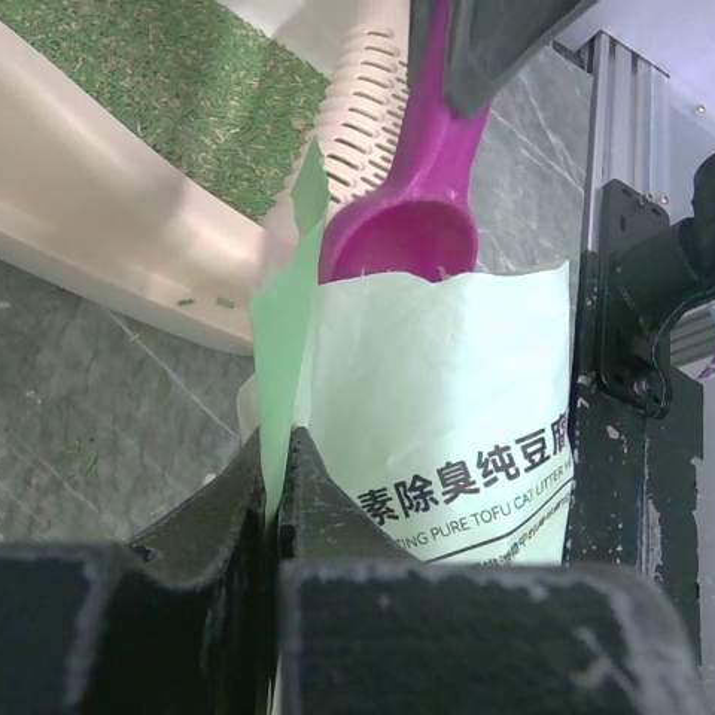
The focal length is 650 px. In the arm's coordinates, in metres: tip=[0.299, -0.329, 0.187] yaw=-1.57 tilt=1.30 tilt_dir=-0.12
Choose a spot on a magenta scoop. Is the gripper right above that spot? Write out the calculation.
Magenta scoop: pixel (402, 230)
Spot straight below the gripper: (147, 531)
Offset right in the picture ≈ 0.051 m
Offset up in the picture ≈ 0.085 m
Picture right, in the arm's axes = (cos(yaw), sin(yaw)) = (cos(-1.57), sin(-1.57)) = (0.001, -1.000)
Picture up, in the arm's axes = (-sin(yaw), cos(yaw)) = (1.000, 0.001)
Move = offset right × picture right + offset up × picture up = 0.051 × (0.001, -1.000) + 0.085 × (1.000, 0.001) = (0.085, -0.051) m
Target = tip + move = (0.299, -0.329) + (0.085, -0.051) = (0.384, -0.380) m
Length of the move = √(0.085² + (-0.051)²) = 0.099 m
Lined up (within 0.02 m)? 0.099 ≥ 0.02, so no
